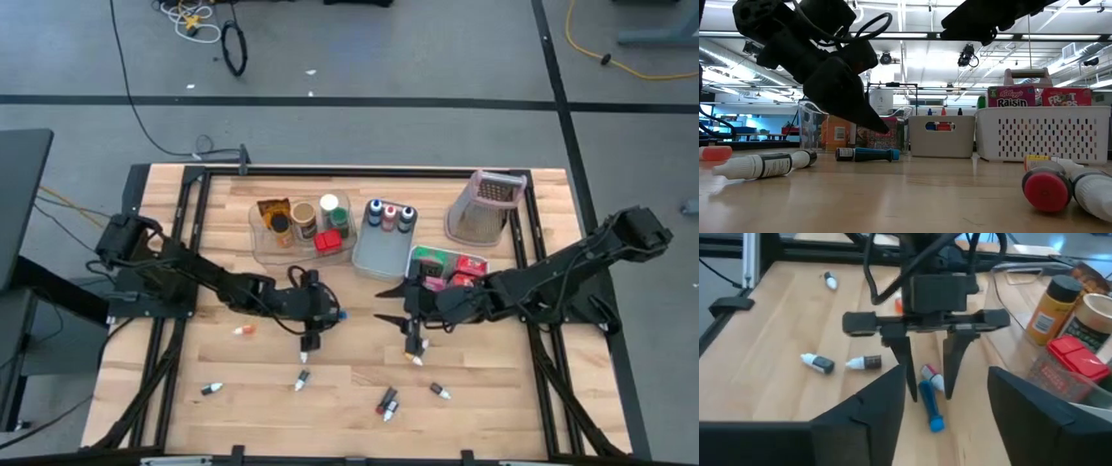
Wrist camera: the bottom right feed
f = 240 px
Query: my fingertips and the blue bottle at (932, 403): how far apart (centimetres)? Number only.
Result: 20.2
